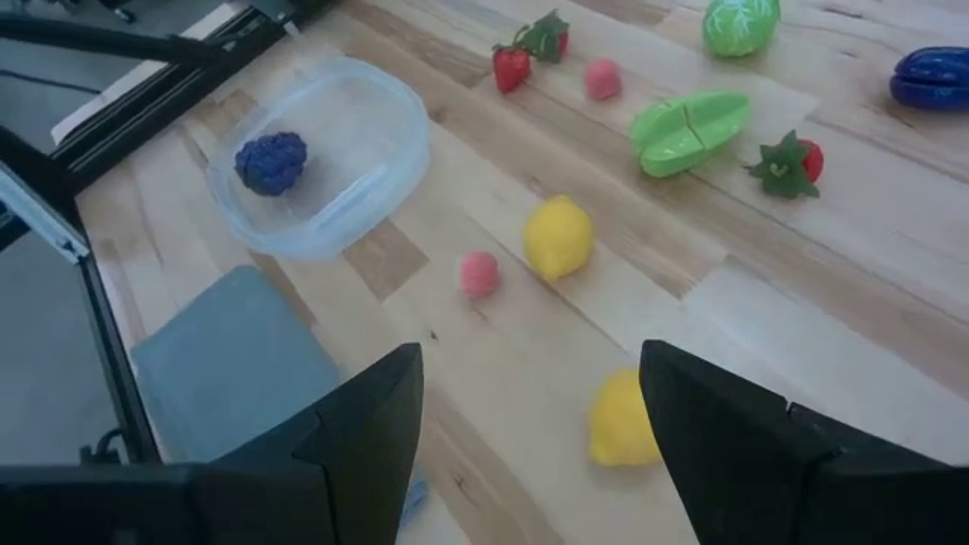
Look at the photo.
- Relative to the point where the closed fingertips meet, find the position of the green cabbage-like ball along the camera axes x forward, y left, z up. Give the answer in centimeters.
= [22.6, -16.3, 19.0]
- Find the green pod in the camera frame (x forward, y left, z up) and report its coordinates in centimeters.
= [30.5, -12.6, 9.1]
